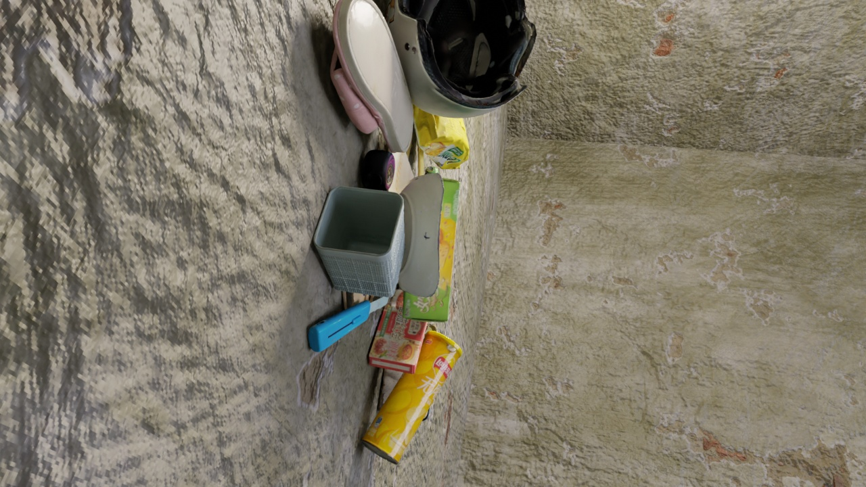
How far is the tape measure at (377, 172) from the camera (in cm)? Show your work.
Edge pixels: (377, 149), (377, 189)
True span ≈ 5.6 cm
Apparent span = 189 - 149 = 40 px
Focal length ≈ 620 px
Distance from the camera = focal length · true span / apparent span = 620 · 5.6 / 40 = 86.8 cm
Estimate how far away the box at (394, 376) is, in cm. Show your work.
Edge pixels: (432, 323), (379, 397)
True span ≈ 16.3 cm
Apparent span = √((432 - 379)² + (397 - 323)²) = 91 px
Distance from the camera = focal length · true span / apparent span = 620 · 16.3 / 91 = 111.1 cm
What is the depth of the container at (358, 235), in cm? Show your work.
Edge pixels: (359, 187), (359, 294)
True span ≈ 12.7 cm
Apparent span = 294 - 187 = 107 px
Distance from the camera = focal length · true span / apparent span = 620 · 12.7 / 107 = 73.6 cm
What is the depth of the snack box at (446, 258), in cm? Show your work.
Edge pixels: (443, 178), (428, 321)
True span ≈ 22.5 cm
Apparent span = √((443 - 428)² + (321 - 178)²) = 144 px
Distance from the camera = focal length · true span / apparent span = 620 · 22.5 / 144 = 96.9 cm
